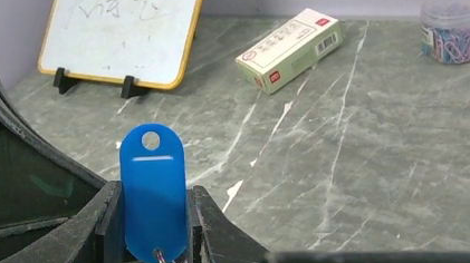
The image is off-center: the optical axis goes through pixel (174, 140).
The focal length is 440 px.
Query: What translation vector, in centimetres, points from the camera to the blue label tag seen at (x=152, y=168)? Axes: x right, y down, z forward.
Result: [-0.8, 1.0, 14.8]
